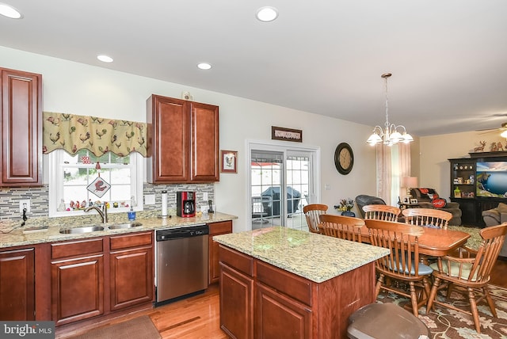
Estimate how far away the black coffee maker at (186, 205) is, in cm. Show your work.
Endpoints: (186, 190), (186, 217)
Real size ≈ 35.0 cm
Size in the image = 217 - 190 = 27 px
Focal length ≈ 260 px
Distance = focal length × real size / size in the image = 260 × 35.0 / 27 = 337.0 cm
